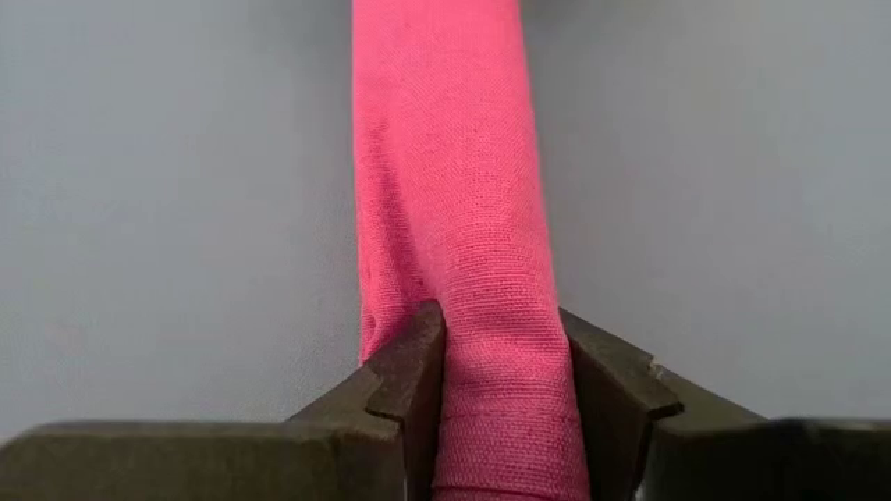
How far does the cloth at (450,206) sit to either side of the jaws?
1.0 cm to the left.
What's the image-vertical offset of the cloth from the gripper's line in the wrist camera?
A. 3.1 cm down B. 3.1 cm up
B. 3.1 cm up
